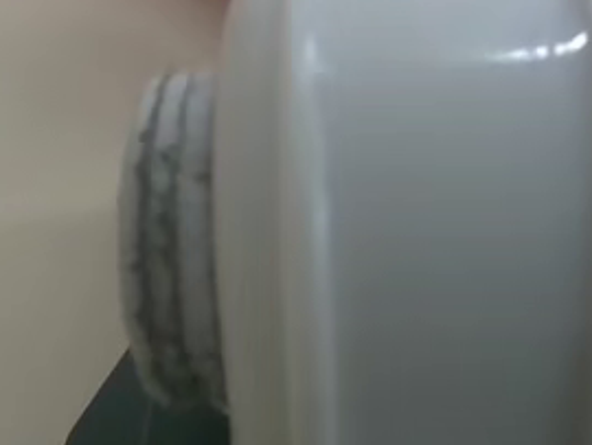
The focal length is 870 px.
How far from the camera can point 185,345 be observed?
58mm

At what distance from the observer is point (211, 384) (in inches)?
2.30

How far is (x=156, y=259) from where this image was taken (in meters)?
0.06

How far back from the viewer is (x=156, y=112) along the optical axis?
0.197 feet

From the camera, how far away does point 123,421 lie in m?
0.07
